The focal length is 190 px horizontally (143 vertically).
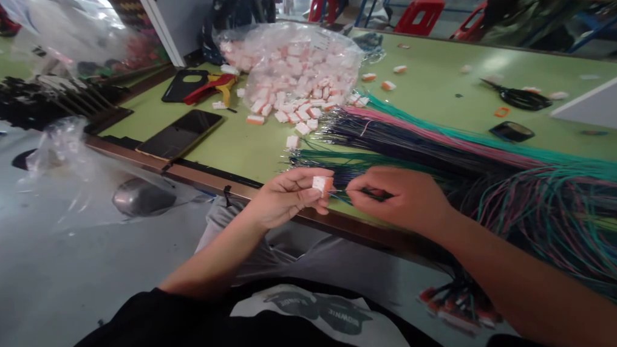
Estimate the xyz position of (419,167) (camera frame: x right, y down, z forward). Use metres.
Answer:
(0.180, -0.012, 0.353)

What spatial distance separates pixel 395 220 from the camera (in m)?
0.190

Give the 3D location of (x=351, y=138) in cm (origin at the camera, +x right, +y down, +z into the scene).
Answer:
(7.7, -8.5, 37.8)

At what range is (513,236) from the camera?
0.277m

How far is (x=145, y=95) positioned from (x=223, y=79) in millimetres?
187

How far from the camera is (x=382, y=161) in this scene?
35.4cm

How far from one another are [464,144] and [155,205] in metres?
0.722

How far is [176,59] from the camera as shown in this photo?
464mm

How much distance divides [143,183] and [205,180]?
0.959 feet

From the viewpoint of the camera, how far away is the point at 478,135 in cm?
43.1

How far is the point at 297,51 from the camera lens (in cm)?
46.5

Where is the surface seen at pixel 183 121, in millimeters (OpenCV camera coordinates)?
(-594, -329, 842)

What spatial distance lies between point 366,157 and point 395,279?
32.9 cm

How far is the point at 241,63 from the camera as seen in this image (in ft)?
1.442

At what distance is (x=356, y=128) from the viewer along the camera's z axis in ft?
1.275

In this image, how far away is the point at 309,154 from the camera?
0.344 m
